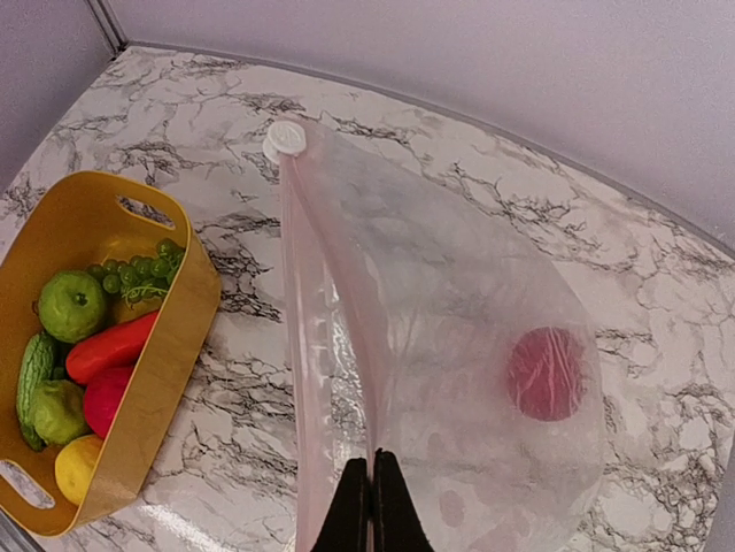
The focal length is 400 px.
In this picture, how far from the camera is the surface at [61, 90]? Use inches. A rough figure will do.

~21 inches

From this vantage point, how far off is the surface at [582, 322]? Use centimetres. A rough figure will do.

~37 centimetres

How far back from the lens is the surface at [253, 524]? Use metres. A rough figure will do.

~0.30 metres

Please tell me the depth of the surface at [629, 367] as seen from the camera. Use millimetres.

~345 millimetres

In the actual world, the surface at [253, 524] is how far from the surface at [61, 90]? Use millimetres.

~765 millimetres

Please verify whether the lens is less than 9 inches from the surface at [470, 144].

No

